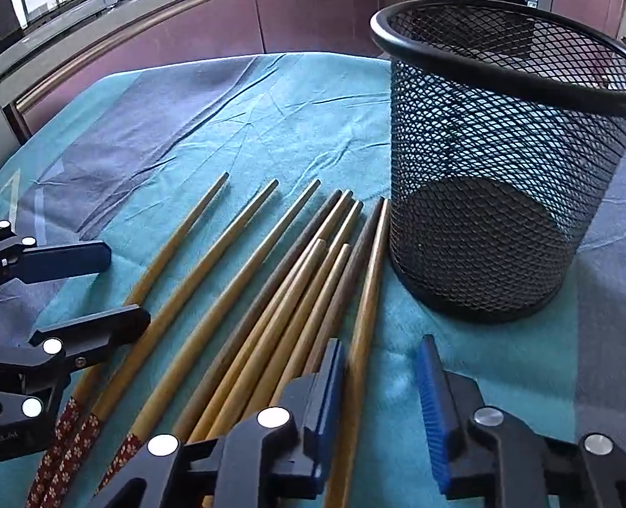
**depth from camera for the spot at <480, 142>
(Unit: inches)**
I'd say 3.1 in.

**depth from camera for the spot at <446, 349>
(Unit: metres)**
About 0.124 m from the camera.

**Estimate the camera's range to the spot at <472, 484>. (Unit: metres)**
The depth is 0.060 m.

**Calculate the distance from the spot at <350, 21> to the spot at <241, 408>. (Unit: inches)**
Estimated: 70.1 in.

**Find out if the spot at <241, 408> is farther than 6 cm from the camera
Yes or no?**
yes

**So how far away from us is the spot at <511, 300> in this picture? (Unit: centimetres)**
The camera is 11.8 cm from the spot at <511, 300>.

